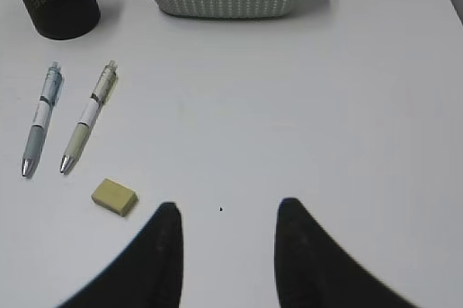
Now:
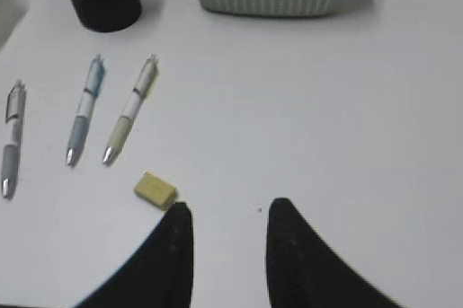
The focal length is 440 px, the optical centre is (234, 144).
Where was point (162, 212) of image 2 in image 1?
[123, 218]
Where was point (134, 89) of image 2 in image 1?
[92, 95]
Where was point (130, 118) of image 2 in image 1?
[88, 125]
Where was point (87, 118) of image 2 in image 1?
[43, 127]
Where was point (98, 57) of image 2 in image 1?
[55, 64]
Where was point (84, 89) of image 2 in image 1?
[41, 97]
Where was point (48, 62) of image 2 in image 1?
[2, 72]
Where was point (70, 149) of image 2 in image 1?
[26, 160]
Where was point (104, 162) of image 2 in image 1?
[61, 171]
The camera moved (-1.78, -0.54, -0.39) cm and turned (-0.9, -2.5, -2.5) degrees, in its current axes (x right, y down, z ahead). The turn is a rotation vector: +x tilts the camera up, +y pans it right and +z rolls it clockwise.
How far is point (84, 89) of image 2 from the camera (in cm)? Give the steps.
Match in image 1: (41, 97)
Lens distortion: small
Corrected for the turn = (41, 97) rotated by (0.9, 2.5, 2.5) degrees = (65, 83)
Disparity in x = 65 - 84 = -19 px
Pixels from centre = 65 - 234 = -169 px
Depth = (focal length * move right - pixels from centre * move ahead) / disparity = (440 * (-1.78) - (-169) * (-0.39)) / (-19) = (-783.2 - 65.91) / (-19) = -849.11 / (-19) = 44.7 cm
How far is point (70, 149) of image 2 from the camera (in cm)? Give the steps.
Match in image 1: (26, 160)
Lens distortion: small
Corrected for the turn = (26, 160) rotated by (0.9, 2.5, 2.5) degrees = (49, 144)
Disparity in x = 49 - 70 = -21 px
Pixels from centre = 49 - 234 = -185 px
Depth = (focal length * move right - pixels from centre * move ahead) / disparity = (440 * (-1.78) - (-185) * (-0.39)) / (-21) = (-783.2 - 72.15) / (-21) = -855.35 / (-21) = 40.7 cm
